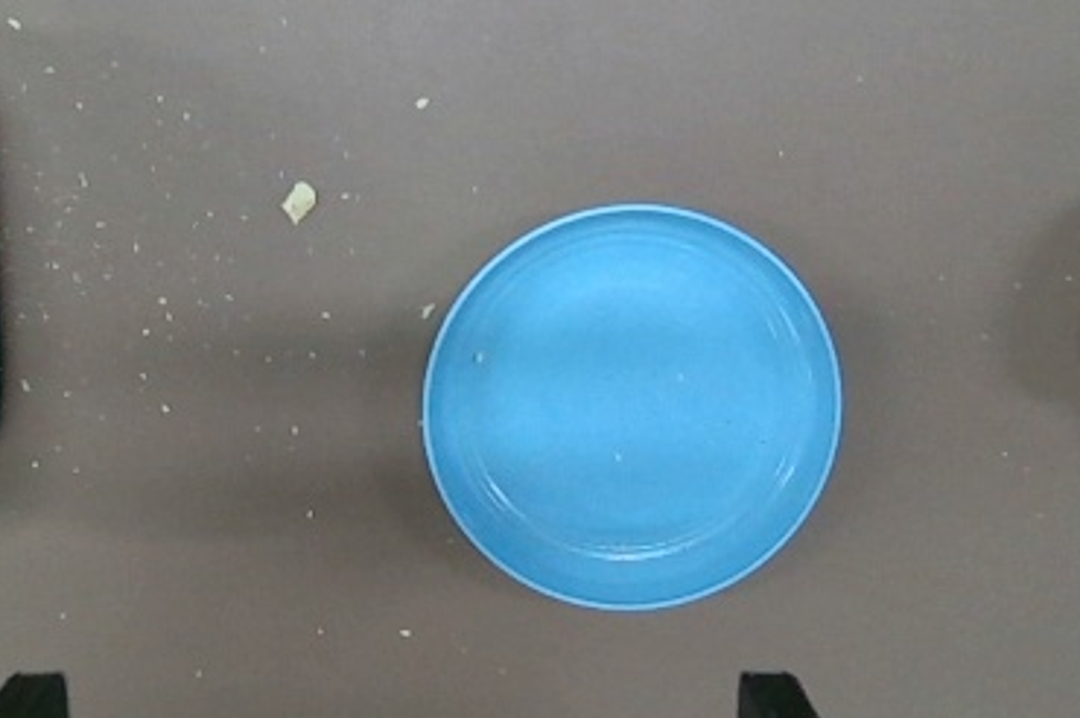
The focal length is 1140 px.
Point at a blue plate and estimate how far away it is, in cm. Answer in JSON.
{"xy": [634, 372], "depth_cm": 55.2}
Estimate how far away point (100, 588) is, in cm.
57.6
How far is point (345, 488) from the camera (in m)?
0.57
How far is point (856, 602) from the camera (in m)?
0.57
